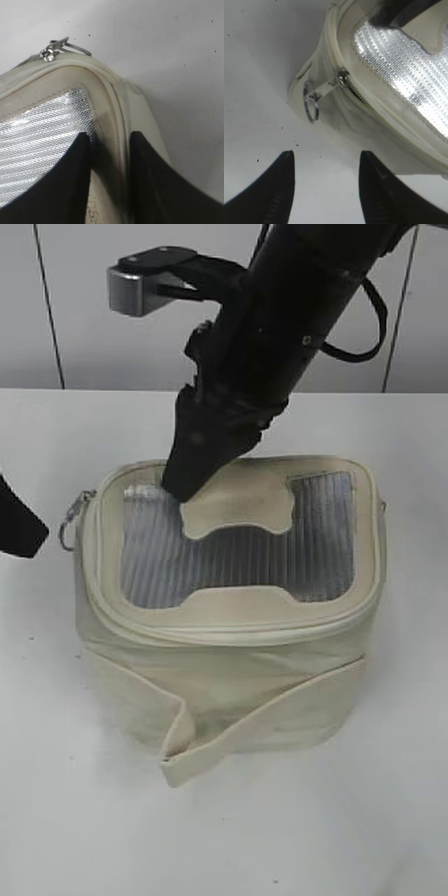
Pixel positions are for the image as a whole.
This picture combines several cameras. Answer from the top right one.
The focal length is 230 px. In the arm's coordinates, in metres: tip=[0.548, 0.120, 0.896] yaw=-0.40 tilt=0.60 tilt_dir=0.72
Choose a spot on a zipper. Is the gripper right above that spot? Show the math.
Zipper: pixel (358, 93)
Going straight down, the gripper lands at: (288, 155)
Error right in the image ≈ 0.018 m
Error up in the image ≈ 0.042 m
Image right, in the arm's axes = (cos(yaw), sin(yaw)) = (cos(-0.40), sin(-0.40)) = (0.921, -0.389)
Image up, in the arm's axes = (-sin(yaw), cos(yaw)) = (0.389, 0.921)
Move = error right × image right + error up × image up = 0.018 × (0.921, -0.389) + 0.042 × (0.389, 0.921) = (0.033, 0.032) m
Target = tip + move = (0.548, 0.120) + (0.033, 0.032) = (0.581, 0.152) m
Length of the move = √(0.033² + 0.032²) = 0.046 m
Lined up (within 0.02 m)? 0.046 ≥ 0.02, so no
